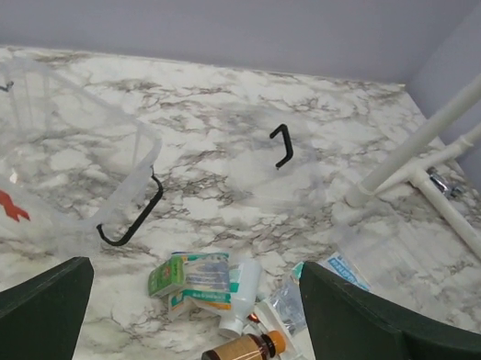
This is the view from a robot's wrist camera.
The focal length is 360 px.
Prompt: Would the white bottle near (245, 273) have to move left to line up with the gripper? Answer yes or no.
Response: yes

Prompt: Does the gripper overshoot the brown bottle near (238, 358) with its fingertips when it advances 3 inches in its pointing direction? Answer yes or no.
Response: yes

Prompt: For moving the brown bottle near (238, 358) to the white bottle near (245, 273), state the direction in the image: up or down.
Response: up

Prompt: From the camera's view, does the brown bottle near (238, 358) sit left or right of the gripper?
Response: right

